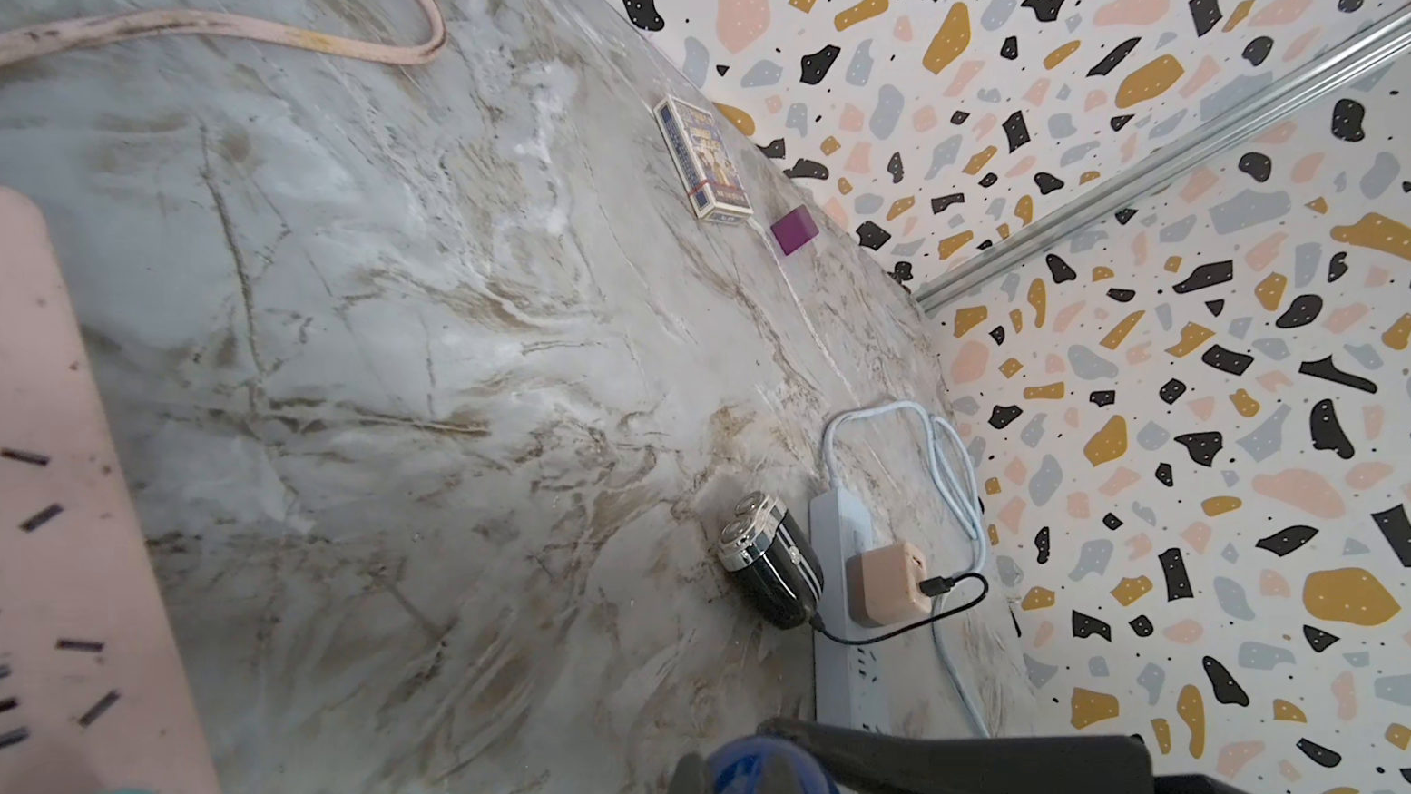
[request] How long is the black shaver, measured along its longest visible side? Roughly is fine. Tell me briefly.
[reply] I make the black shaver about 7 centimeters.
